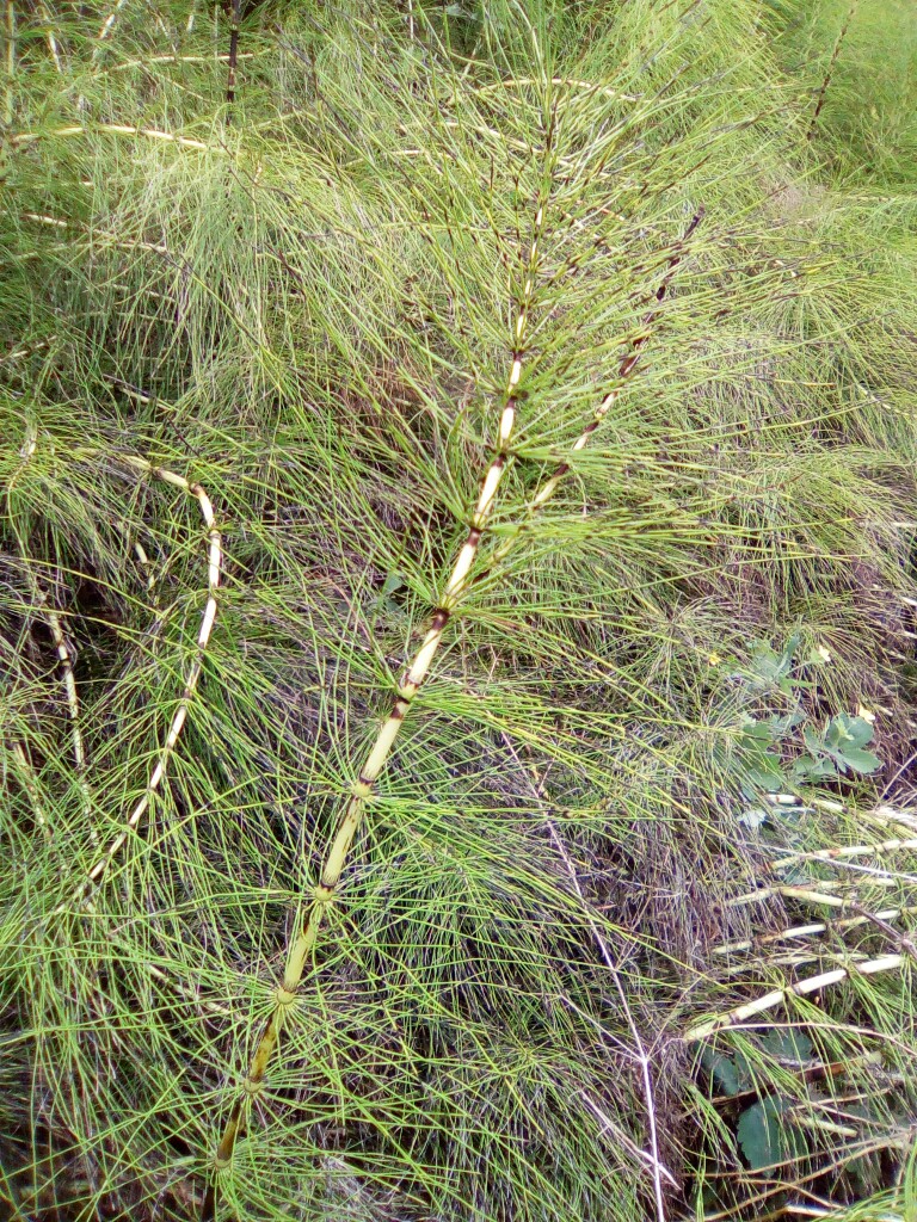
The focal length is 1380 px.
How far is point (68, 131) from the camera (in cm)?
153.5
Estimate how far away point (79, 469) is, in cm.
141.5
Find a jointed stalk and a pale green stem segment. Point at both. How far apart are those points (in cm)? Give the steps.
Jointed stalk: pixel (393, 720), depth ≈ 99.2 cm
Pale green stem segment: pixel (188, 682), depth ≈ 127.7 cm
Difference in the image plane ≈ 20.4 cm
Depth difference = 127.7 - 99.2 = 28.5 cm
Total distance = √(difference in the image plane² + depth difference²) = √(20.4² + 28.5²) = 35.0 cm
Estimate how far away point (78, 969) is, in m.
1.149
